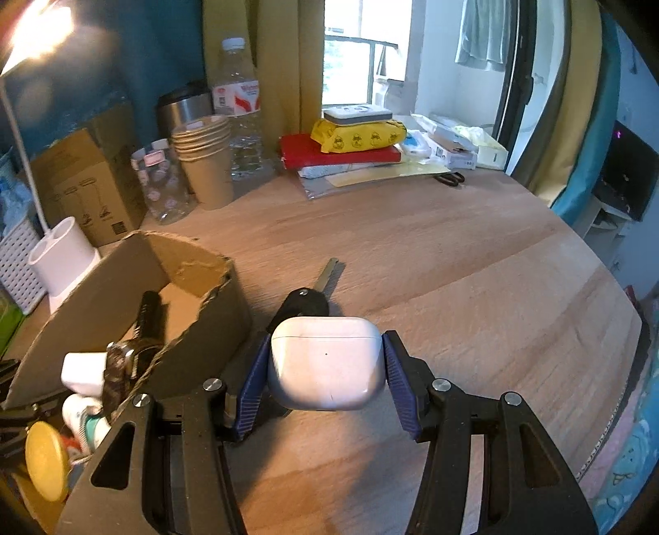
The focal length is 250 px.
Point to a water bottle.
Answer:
(239, 110)

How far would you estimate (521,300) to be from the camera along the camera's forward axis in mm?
202

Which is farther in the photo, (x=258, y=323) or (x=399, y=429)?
(x=258, y=323)

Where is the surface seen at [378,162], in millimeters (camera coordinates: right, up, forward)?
(81, 164, 360)

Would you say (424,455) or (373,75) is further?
(373,75)

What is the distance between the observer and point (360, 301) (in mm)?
210

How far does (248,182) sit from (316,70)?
21.3cm

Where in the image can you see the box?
(103, 296)

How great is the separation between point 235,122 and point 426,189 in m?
0.287

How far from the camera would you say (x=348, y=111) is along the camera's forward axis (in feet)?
1.043

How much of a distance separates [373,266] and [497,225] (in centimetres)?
20.2

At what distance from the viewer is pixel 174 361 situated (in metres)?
0.106

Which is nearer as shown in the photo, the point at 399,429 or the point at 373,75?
the point at 399,429

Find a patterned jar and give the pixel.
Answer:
[161, 185]

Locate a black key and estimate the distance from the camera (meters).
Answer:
[309, 300], 0.191 meters

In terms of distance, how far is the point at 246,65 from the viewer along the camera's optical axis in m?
0.259

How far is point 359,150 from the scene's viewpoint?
33.9 cm

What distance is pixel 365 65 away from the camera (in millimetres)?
1603

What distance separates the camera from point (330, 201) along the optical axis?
0.313m

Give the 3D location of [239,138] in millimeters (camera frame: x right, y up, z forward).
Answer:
(-121, 186, 311)

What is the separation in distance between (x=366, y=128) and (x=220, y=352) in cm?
33.3
